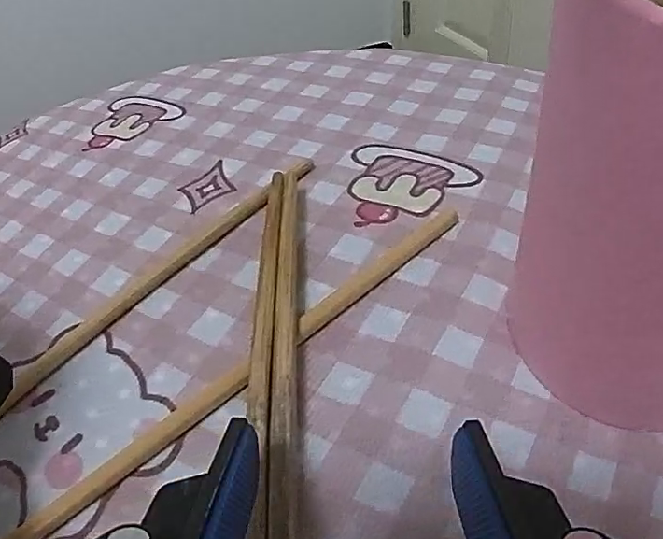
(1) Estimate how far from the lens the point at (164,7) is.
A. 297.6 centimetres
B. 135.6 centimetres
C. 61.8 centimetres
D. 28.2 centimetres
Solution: B. 135.6 centimetres
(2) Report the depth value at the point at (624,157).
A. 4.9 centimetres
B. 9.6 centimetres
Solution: B. 9.6 centimetres
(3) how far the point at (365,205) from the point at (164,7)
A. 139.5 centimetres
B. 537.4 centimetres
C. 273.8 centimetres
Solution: A. 139.5 centimetres
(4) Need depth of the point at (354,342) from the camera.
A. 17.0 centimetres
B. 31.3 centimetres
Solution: A. 17.0 centimetres
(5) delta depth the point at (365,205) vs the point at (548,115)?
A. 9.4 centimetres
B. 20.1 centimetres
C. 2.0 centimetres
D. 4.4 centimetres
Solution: A. 9.4 centimetres
